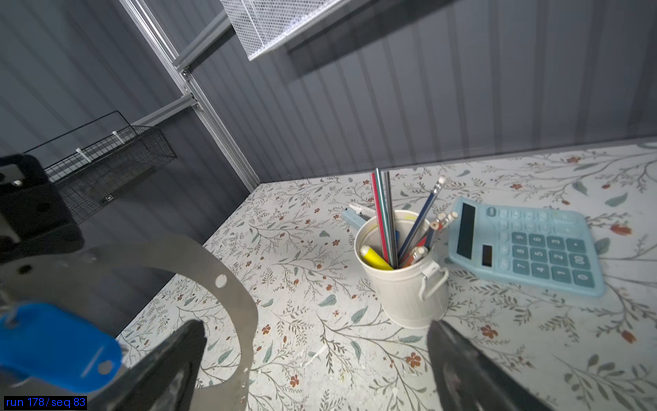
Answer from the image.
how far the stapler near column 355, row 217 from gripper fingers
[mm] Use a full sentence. The separation between the fingertips and the stapler near column 355, row 217 measures 394 mm.
